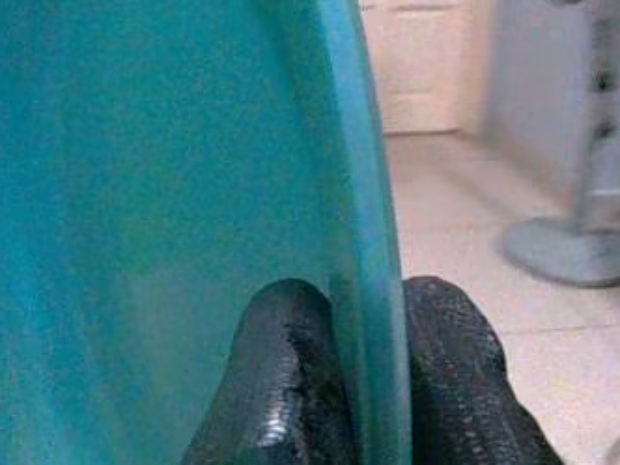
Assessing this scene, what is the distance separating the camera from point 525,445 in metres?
0.063

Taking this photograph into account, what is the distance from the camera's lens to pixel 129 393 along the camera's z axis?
187mm

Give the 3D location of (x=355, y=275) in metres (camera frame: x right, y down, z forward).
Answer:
(0.004, 0.004, 0.063)

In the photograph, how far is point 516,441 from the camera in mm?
63

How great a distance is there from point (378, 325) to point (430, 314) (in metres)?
0.017

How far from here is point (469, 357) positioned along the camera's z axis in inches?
2.85

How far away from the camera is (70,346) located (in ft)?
0.664

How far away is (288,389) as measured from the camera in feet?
0.217

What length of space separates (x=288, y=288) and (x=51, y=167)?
127mm

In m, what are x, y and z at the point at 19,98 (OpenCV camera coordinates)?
(-0.074, -0.034, 0.191)

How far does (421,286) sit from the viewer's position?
86mm

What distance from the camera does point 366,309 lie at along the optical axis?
6.3 cm

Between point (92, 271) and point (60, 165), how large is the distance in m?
0.028

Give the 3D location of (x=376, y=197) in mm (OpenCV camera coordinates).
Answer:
(5, -3, 61)

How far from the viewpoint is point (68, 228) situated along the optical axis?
19.6 centimetres
